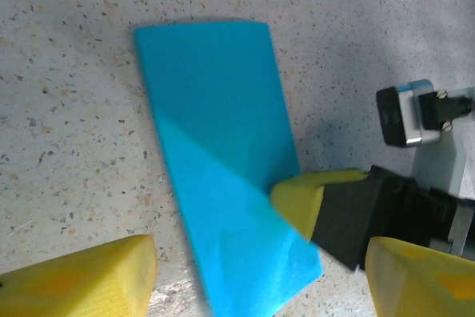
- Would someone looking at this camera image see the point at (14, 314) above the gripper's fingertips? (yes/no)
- no
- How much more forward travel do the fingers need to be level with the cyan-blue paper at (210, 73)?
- 12.8 cm
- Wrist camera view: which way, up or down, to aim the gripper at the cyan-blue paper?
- up
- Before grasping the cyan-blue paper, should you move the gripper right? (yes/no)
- no
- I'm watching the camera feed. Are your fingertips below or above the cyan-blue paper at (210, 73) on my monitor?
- below
